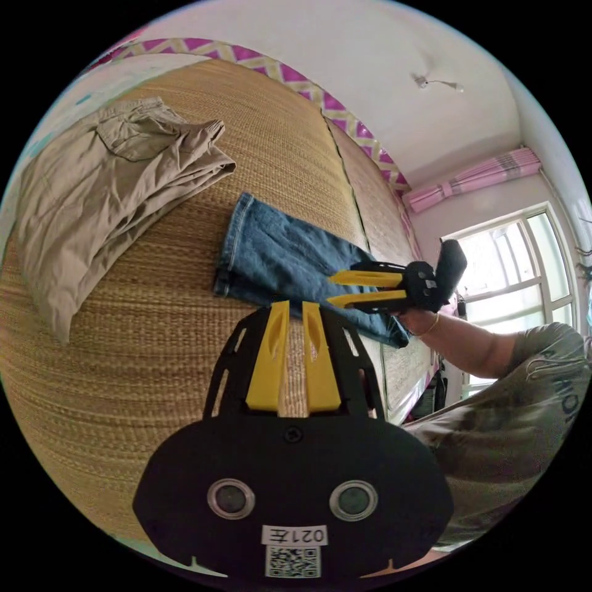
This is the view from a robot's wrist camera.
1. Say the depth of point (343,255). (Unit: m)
about 0.461m
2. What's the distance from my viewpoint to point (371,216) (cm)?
about 78.3cm
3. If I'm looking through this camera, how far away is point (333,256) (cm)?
about 42.7cm
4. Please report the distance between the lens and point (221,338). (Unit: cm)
about 23.3cm
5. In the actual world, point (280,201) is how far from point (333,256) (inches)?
about 7.3in
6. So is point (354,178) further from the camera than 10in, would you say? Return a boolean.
true
